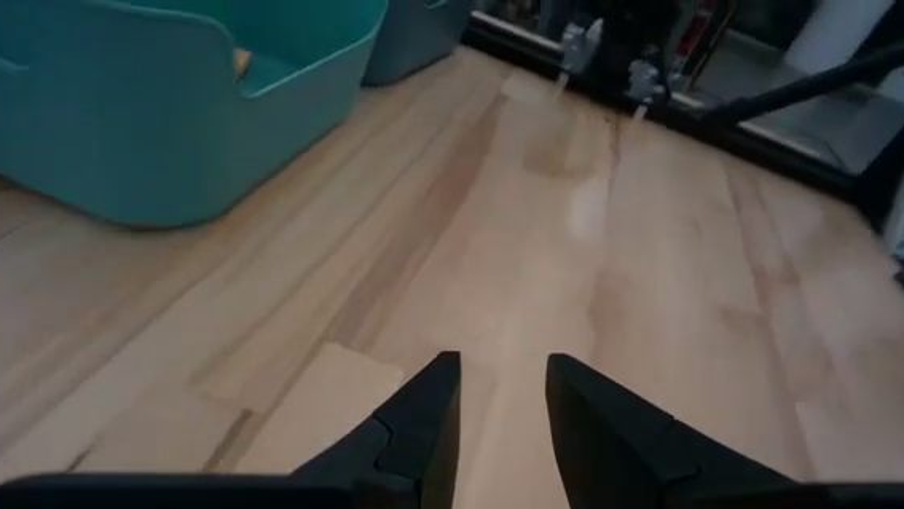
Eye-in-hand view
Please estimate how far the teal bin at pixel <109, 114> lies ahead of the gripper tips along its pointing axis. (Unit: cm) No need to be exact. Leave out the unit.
13
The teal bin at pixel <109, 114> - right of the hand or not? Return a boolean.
false
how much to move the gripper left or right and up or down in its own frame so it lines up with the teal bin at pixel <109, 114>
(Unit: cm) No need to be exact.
left 16 / up 5
